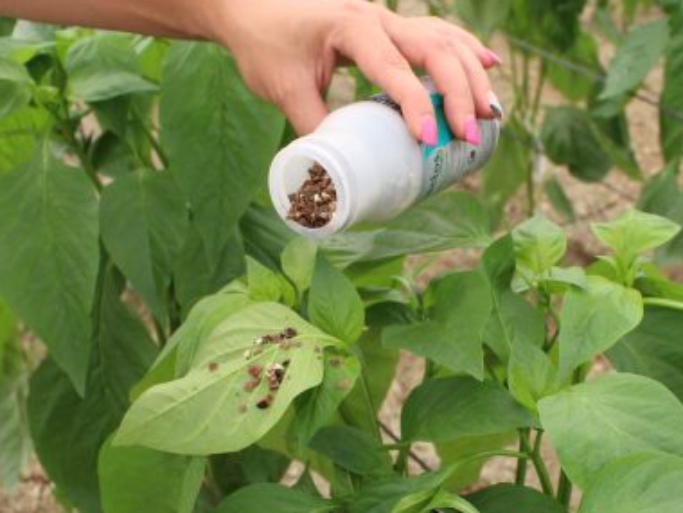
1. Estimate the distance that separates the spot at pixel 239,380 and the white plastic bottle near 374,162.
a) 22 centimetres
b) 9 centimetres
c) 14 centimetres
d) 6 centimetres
c) 14 centimetres
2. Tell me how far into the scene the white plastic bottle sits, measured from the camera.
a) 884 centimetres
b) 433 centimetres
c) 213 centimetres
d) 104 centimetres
d) 104 centimetres
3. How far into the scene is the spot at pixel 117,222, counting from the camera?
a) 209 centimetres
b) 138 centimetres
b) 138 centimetres
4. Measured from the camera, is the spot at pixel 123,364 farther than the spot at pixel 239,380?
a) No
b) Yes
b) Yes
